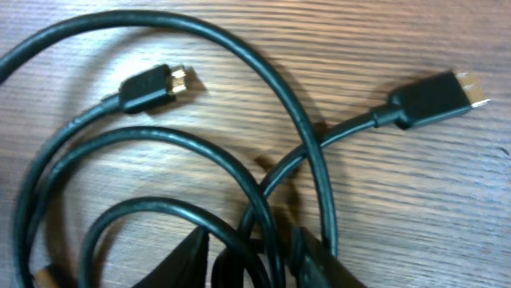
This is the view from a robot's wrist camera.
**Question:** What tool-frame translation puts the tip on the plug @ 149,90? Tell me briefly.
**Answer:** 1.5 in to the left, 1.9 in up and 0.9 in forward from the fingertips.

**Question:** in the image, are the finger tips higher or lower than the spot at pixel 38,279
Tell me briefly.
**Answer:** The finger tips are higher in the image.

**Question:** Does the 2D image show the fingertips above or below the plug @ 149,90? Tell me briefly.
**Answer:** The fingertips appear below the plug @ 149,90 in the 2D image.

